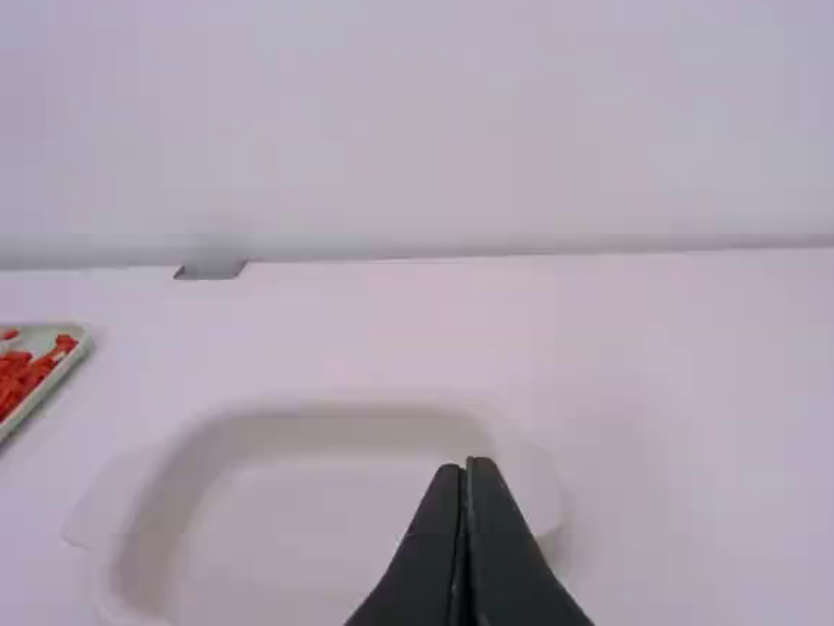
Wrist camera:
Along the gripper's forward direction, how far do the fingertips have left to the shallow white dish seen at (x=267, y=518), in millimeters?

154 mm forward.

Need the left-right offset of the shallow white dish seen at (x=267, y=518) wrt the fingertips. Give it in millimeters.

It's 110 mm to the left.

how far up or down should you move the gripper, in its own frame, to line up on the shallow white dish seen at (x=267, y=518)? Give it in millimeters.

Go 180 mm down.

